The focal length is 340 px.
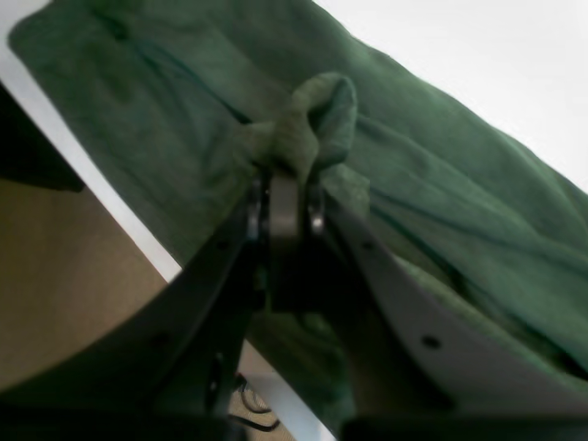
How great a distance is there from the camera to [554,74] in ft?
0.564

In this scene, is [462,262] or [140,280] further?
[140,280]

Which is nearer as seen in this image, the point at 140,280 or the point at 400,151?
the point at 400,151

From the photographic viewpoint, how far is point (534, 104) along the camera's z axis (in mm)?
173

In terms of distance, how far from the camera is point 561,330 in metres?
0.159

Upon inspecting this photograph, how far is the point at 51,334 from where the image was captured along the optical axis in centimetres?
108.2

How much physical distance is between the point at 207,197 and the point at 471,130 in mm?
154

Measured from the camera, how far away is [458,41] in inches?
7.22

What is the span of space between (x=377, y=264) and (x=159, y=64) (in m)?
0.217

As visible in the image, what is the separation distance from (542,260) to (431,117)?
3.60 inches

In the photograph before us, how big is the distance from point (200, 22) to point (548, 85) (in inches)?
8.22

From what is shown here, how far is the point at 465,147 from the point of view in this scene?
0.177m

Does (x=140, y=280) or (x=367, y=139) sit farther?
(x=140, y=280)

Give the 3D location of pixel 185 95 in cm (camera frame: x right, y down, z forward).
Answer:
(-7.1, -8.1, 21.7)

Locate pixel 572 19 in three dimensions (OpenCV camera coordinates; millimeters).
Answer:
(143, -104, 171)

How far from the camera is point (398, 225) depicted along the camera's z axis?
17.8 centimetres

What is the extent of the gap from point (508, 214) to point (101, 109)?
0.853 feet

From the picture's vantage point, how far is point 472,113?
0.583 feet

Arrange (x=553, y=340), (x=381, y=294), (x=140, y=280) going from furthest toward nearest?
(x=140, y=280) > (x=553, y=340) > (x=381, y=294)

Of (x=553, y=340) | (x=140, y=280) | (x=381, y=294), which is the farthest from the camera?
(x=140, y=280)

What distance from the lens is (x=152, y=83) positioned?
0.739 feet

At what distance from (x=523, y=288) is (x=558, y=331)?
0.078ft

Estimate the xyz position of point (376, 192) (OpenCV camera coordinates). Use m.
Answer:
(0.045, -0.015, 0.181)
